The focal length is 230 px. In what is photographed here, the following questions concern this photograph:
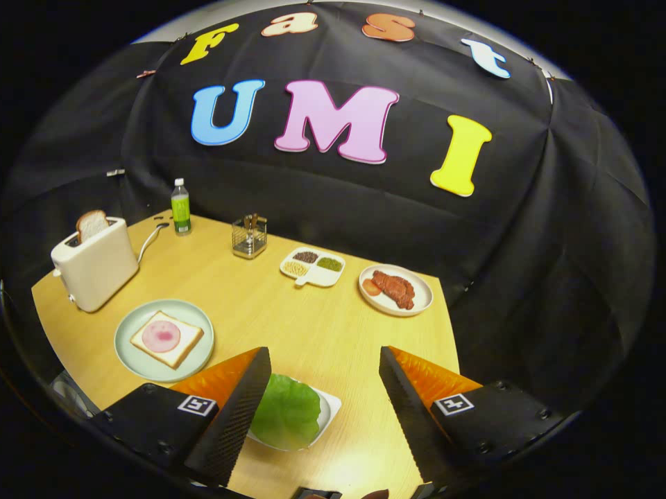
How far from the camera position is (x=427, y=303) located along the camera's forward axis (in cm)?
49.9

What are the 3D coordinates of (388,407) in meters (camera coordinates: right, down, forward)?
(0.087, 0.280, 0.262)

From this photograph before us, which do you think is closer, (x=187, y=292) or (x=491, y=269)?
(x=187, y=292)

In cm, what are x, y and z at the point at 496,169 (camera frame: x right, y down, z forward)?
(52.5, -30.3, 55.0)

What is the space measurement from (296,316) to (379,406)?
0.846ft

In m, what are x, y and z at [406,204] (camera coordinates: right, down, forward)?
(0.227, -0.164, 0.672)

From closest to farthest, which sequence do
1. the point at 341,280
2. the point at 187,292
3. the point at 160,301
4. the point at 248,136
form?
1. the point at 160,301
2. the point at 187,292
3. the point at 341,280
4. the point at 248,136

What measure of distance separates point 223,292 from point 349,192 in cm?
48.8

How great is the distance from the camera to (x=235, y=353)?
1.075 ft

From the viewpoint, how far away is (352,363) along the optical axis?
13.58 inches

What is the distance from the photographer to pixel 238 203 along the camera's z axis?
2.535ft

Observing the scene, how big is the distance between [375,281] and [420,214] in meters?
0.302

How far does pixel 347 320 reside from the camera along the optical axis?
446mm

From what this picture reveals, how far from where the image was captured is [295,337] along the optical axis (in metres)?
0.388

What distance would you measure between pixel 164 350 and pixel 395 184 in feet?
2.392

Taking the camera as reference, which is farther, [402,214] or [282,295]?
[402,214]

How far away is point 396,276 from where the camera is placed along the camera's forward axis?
57.7cm

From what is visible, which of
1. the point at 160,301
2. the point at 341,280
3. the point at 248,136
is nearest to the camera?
the point at 160,301

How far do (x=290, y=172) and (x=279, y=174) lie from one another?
40mm

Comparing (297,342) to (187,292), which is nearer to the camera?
(297,342)

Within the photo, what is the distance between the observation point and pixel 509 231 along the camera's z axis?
636mm

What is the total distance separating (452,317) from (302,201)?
0.815 metres

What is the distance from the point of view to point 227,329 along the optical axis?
37.3 cm
